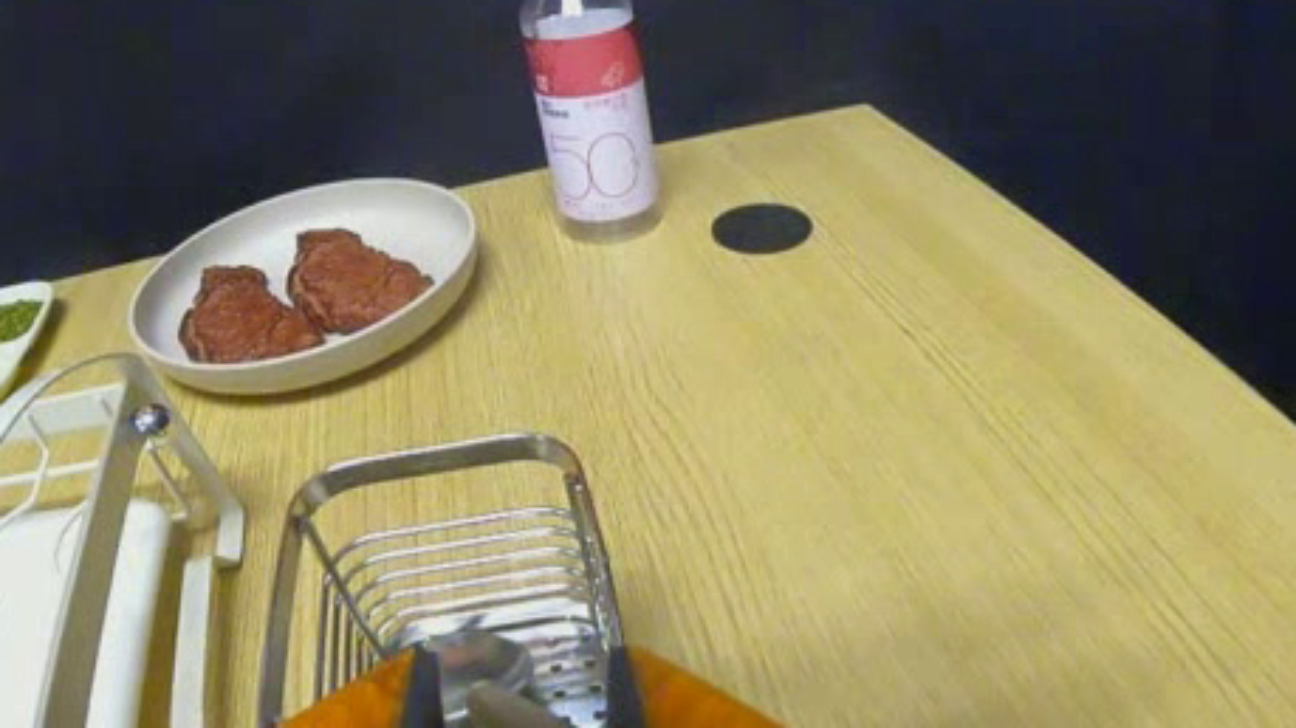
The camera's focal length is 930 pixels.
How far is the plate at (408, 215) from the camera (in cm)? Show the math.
True span ≈ 19.3 cm
Opposite edges: (135, 338), (474, 241)
Apparent span = √((474 − 135)² + (338 − 241)²) = 353 px
Distance = focal length × true span ÷ apparent span = 930 × 19.3 ÷ 353 = 50.8 cm
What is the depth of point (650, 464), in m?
0.323
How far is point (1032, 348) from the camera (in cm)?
33.2
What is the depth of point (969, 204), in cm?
44.8
